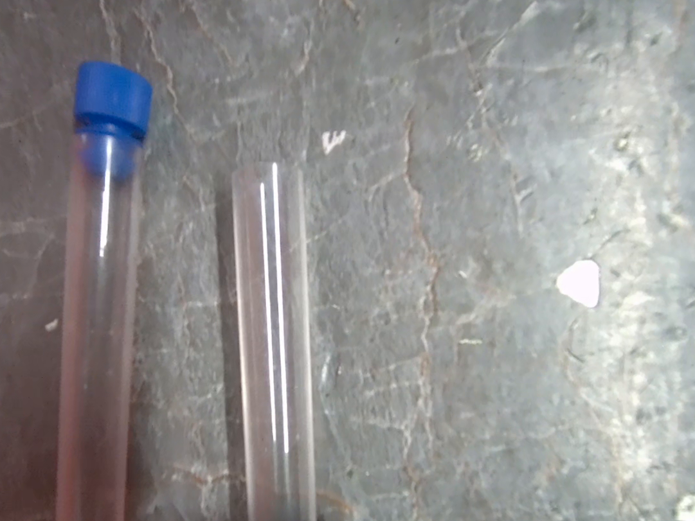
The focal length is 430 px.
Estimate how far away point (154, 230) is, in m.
0.104
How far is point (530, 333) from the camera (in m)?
0.092
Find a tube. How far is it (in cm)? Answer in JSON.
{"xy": [270, 236], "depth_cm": 9.8}
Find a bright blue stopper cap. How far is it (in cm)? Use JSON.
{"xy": [112, 91], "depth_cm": 9.1}
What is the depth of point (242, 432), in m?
0.101
